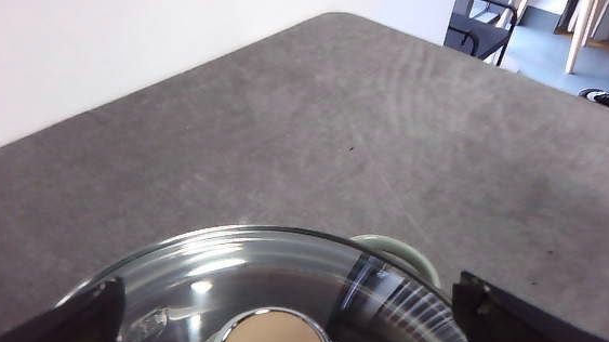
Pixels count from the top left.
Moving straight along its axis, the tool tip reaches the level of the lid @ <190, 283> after 11.6 cm.
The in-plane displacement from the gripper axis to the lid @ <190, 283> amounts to 5.4 cm to the left and 6.7 cm down.
